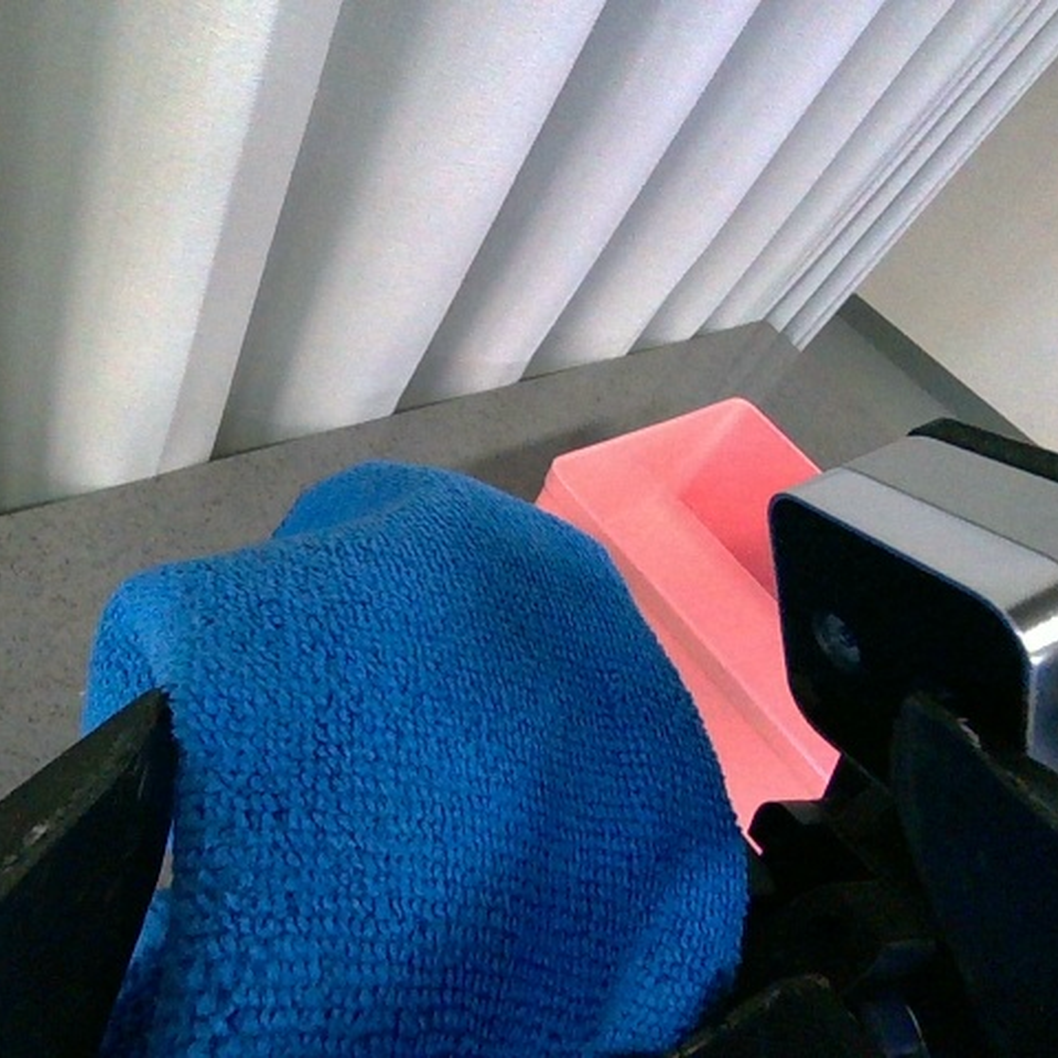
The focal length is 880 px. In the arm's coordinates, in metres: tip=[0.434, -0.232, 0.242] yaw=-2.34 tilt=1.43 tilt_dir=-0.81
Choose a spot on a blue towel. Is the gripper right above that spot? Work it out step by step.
Blue towel: at (459, 843)
Where the gripper would land: (501, 770)
Gap right in the picture ≈ -0.005 m
Gap up in the picture ≈ -0.009 m
Picture right, in the arm's axes = (cos(yaw), sin(yaw)) = (cos(-2.34), sin(-2.34)) = (-0.696, -0.718)
Picture up, in the arm's axes = (-sin(yaw), cos(yaw)) = (0.718, -0.696)
Move = gap right × picture right + gap up × picture up = -0.005 × (-0.696, -0.718) + (-0.009) × (0.718, -0.696) = (-0.003, 0.010) m
Target = tip + move = (0.434, -0.232) + (-0.003, 0.010) = (0.431, -0.222) m
Length of the move = √((-0.003)² + 0.010²) = 0.010 m
Lined up (within 0.02 m)? 0.010 < 0.02, so yes
